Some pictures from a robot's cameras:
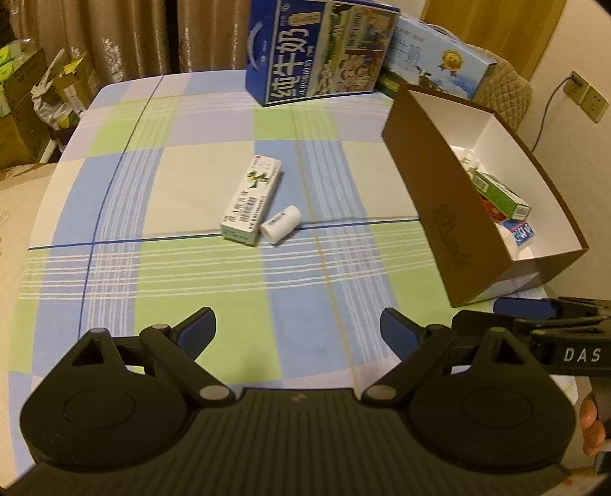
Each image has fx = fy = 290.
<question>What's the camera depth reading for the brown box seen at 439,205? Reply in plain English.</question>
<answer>By my estimate, the brown box seen at 439,205 is 0.341 m from the camera.</answer>
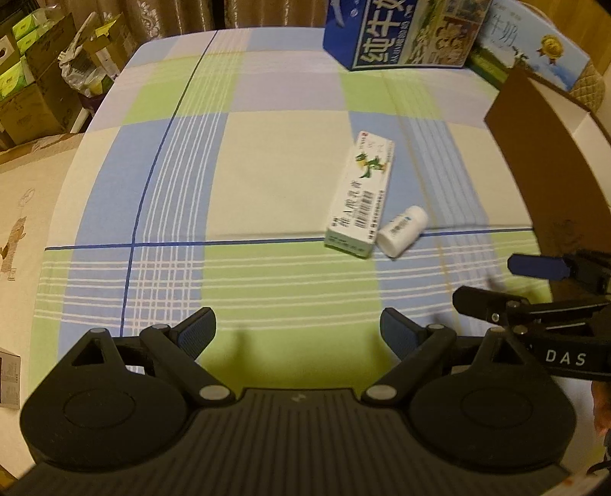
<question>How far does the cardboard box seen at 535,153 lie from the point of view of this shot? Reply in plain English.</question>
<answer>The estimated depth of the cardboard box seen at 535,153 from the camera is 0.253 m.</answer>
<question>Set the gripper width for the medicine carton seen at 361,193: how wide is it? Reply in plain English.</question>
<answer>The physical width of the medicine carton seen at 361,193 comes out to 0.043 m.</answer>
